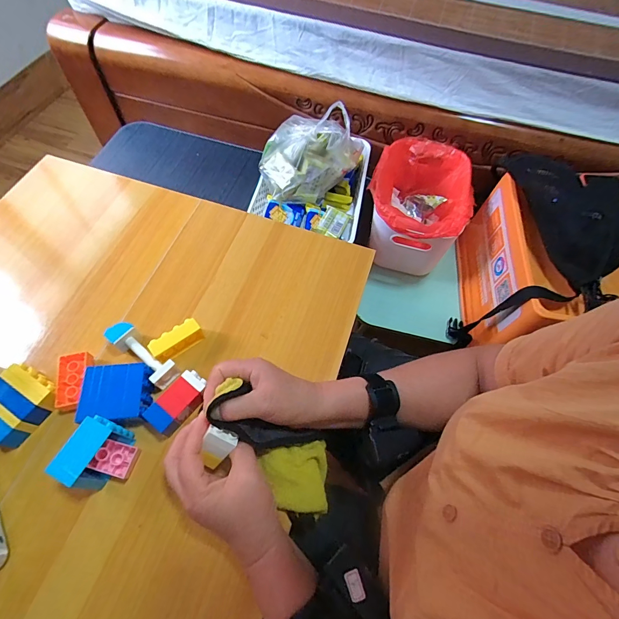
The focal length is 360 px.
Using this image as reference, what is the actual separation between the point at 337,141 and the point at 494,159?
40.2cm

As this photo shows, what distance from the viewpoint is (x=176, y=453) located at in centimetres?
35.6

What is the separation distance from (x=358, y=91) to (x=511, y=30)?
31.5cm

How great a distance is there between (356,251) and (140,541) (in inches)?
17.75

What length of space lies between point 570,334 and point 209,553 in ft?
1.341

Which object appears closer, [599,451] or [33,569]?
[599,451]

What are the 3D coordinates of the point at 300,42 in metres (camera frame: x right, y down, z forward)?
(-0.019, -0.558, 0.752)

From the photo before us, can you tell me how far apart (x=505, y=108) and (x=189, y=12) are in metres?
0.702

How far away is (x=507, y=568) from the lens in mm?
232

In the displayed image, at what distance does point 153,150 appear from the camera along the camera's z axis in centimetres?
91.2

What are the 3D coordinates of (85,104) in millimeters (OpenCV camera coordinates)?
(-613, -562, 985)

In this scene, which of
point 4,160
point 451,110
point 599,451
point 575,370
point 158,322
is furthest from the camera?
point 4,160

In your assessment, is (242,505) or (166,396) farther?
(166,396)

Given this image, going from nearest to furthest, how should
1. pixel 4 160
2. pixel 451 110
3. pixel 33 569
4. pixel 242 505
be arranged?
pixel 242 505 → pixel 33 569 → pixel 451 110 → pixel 4 160

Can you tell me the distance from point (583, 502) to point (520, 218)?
1.780 ft

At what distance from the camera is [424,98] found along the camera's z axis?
76.8 cm

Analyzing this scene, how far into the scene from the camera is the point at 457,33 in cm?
72.6

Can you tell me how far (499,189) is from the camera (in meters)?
0.733

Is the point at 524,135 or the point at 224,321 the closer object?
the point at 224,321

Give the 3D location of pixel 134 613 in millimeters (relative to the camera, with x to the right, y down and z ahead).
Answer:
(-167, 290, 344)

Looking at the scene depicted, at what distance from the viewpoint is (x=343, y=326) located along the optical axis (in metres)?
0.501

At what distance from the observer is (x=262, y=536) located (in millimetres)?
327

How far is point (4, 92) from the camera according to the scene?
1339mm
